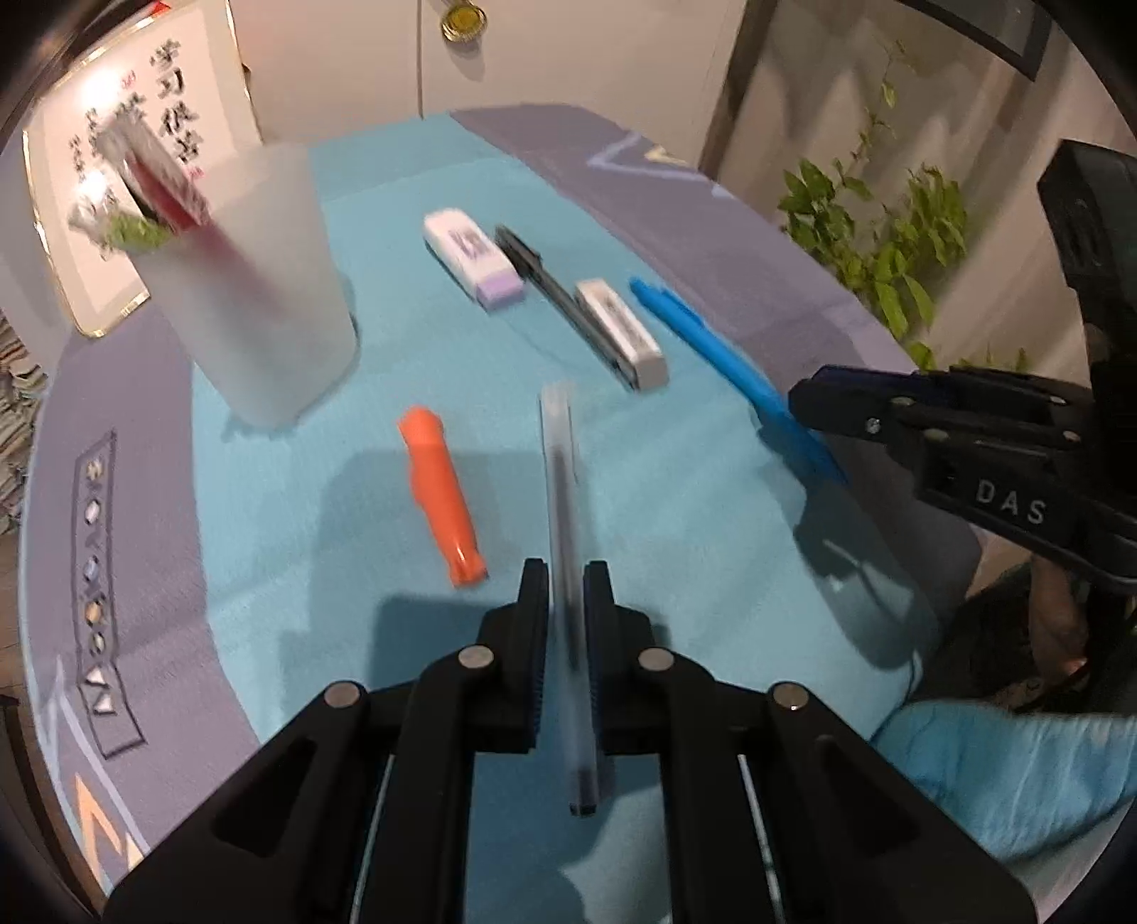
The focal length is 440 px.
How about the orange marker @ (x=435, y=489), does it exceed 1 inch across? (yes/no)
No
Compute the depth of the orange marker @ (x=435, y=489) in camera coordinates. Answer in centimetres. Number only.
13
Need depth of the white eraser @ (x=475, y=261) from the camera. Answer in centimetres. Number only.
18
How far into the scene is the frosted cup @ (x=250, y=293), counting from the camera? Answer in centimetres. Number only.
10
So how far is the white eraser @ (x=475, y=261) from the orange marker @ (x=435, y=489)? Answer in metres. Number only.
0.11
